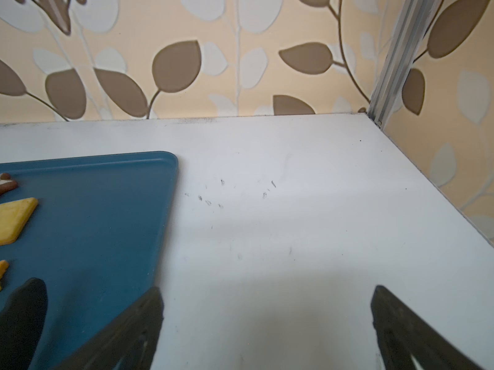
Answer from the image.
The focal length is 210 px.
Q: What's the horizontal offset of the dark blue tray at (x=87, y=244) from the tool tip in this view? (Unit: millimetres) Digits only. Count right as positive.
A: -185
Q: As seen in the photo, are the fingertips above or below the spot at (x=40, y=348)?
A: above
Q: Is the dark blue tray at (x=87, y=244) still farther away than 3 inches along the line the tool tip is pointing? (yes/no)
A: yes
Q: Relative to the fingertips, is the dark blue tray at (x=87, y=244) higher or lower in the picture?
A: higher
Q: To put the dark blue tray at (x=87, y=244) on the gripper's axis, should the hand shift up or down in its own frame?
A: down
